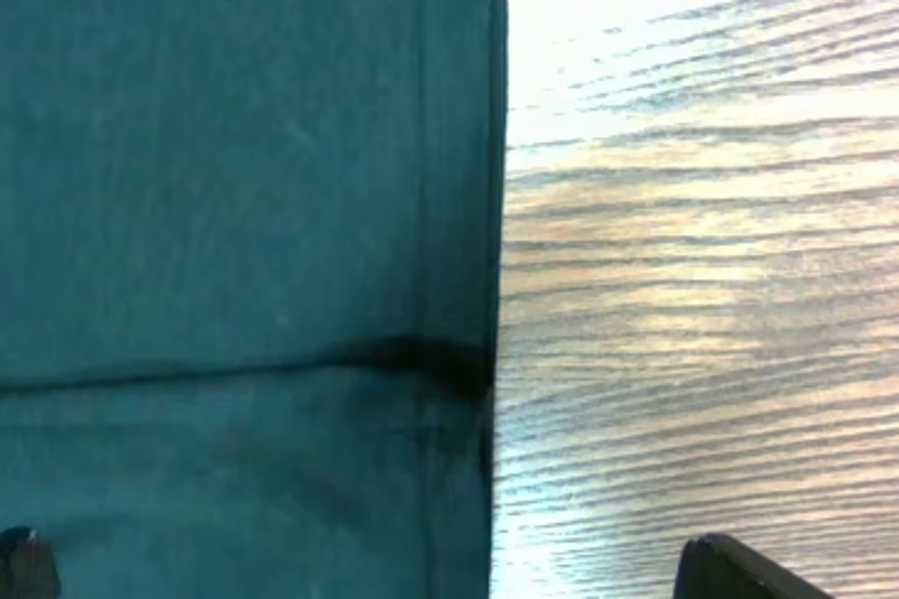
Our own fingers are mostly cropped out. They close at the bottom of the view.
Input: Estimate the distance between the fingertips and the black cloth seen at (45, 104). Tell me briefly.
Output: Something like 18.1 centimetres.
